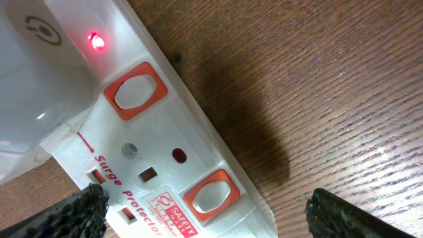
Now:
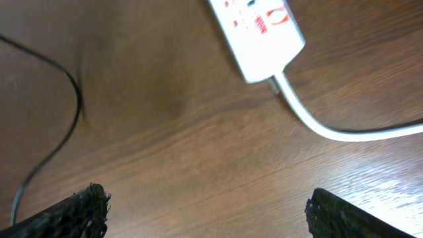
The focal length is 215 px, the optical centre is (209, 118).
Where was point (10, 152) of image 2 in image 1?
out of view
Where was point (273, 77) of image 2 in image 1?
out of view
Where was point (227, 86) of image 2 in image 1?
out of view
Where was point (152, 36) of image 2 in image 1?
[15, 190]
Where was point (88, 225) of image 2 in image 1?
on the gripper
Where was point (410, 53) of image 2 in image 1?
out of view
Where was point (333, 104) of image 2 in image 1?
out of view
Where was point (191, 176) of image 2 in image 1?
out of view
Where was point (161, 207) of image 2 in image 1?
out of view
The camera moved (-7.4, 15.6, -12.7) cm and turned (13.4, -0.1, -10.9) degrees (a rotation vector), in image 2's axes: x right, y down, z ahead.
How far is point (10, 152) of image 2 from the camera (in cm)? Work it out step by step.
Match in image 1: out of view, so can't triangulate
Estimated depth ≈ 29.3 cm
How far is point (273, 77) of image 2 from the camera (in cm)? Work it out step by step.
Match in image 1: out of view, so can't triangulate
Estimated depth ≈ 23.3 cm
